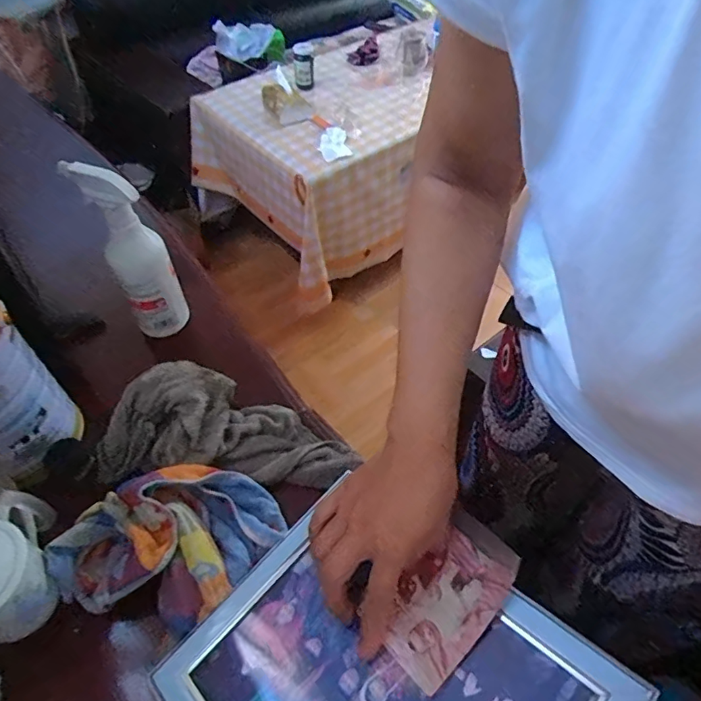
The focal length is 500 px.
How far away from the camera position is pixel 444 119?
361 mm

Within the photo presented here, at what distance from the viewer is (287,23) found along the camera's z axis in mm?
1958

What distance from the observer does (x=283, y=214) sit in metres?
1.392

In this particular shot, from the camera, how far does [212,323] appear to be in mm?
1533

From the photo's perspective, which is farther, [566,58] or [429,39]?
[429,39]

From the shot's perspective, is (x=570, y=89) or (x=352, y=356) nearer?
(x=570, y=89)

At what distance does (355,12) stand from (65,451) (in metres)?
2.086

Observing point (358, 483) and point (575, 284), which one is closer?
point (575, 284)

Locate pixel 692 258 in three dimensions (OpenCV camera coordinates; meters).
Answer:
(0.137, -0.037, 0.201)

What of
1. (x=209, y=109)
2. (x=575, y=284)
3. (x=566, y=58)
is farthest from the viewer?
(x=209, y=109)

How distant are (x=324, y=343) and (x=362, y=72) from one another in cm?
82.1

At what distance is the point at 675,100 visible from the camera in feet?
0.597

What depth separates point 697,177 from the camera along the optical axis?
18.7cm

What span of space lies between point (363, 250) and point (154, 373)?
100.8cm

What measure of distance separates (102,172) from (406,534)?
18.42 inches

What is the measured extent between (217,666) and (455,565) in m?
0.213

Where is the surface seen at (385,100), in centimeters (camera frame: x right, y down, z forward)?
(9.7, -69.9, 140.6)

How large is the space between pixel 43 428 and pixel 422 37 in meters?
1.468

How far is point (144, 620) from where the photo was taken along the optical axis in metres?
0.459

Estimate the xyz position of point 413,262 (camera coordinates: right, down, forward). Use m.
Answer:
(0.050, -0.070, 0.401)

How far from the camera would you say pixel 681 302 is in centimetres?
21.7

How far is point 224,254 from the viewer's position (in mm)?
1586

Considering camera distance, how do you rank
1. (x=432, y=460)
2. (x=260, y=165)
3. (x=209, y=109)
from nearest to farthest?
(x=432, y=460) → (x=260, y=165) → (x=209, y=109)
